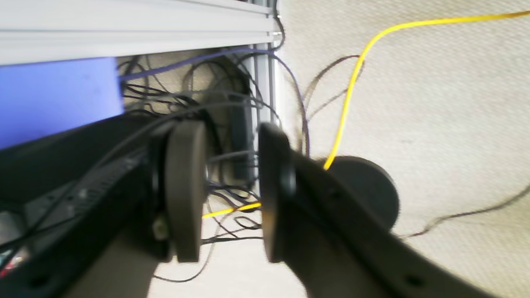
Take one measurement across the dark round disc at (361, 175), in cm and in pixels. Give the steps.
Real span ≈ 16.4 cm
Edge pixels: (342, 156), (399, 213)
Apparent span = √((399 - 342)² + (213 - 156)²) = 81 px
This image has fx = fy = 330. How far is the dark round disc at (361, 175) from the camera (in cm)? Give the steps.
Depth = focal length · real span / apparent span = 330 · 16.4 / 81 = 66.8 cm
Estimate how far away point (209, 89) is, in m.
0.756
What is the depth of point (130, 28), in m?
0.285
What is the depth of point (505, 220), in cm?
63.3
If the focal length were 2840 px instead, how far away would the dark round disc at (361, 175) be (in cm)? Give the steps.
Depth = focal length · real span / apparent span = 2840 · 16.4 / 81 = 575.0 cm
